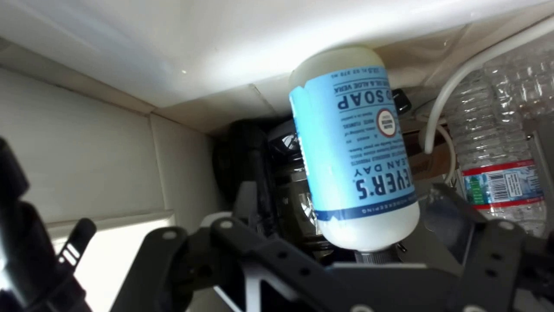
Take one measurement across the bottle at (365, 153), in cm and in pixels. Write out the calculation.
Real size ≈ 6.4 cm
Edges: (304, 167), (405, 145)
Apparent size = sqrt((405 - 304)^2 + (167 - 145)^2) = 103 px
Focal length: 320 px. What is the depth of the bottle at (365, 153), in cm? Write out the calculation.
Distance from the camera = focal length * real size / apparent size = 320 * 6.4 / 103 = 19.9 cm
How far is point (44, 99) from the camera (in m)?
0.162
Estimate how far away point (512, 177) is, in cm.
29.3
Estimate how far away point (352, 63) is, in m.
0.190
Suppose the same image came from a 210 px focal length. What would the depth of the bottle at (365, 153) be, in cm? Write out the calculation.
Distance from the camera = focal length * real size / apparent size = 210 * 6.4 / 103 = 13.0 cm
